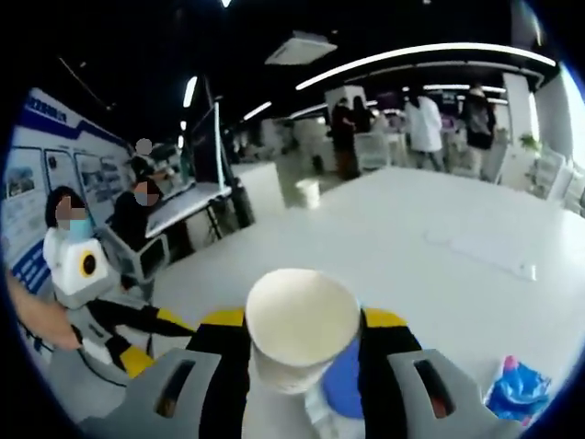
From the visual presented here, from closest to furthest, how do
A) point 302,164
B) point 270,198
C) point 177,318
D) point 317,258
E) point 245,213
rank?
point 177,318
point 317,258
point 245,213
point 270,198
point 302,164

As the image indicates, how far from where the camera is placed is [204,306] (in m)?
0.326

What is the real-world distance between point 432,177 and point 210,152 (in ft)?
2.916

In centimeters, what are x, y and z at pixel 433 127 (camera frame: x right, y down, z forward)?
(145.2, -97.6, 146.4)

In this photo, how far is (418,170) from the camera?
82.2cm

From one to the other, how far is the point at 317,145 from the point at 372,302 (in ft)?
15.148

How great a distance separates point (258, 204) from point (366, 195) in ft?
5.004

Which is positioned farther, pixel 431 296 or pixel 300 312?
pixel 431 296

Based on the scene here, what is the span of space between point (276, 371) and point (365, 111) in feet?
11.249

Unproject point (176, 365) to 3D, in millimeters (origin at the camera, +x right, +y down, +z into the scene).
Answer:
(-41, 50, 44)

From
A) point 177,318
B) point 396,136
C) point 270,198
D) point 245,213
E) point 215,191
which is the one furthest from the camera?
point 396,136

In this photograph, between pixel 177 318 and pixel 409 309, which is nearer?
pixel 177 318

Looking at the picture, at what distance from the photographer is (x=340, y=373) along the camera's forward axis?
0.536ft

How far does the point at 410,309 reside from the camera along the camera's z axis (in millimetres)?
222

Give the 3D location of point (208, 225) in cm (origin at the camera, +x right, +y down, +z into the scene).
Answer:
(-76.9, 4.8, 166.2)

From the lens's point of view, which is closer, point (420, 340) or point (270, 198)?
point (420, 340)

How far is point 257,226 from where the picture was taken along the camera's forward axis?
609 mm

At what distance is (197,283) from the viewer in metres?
0.398

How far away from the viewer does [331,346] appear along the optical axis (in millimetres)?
76

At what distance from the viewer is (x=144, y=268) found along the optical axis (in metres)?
1.158

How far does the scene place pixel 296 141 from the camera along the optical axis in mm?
4387

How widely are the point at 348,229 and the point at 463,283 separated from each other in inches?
11.99

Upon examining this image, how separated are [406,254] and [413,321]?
6.22 inches
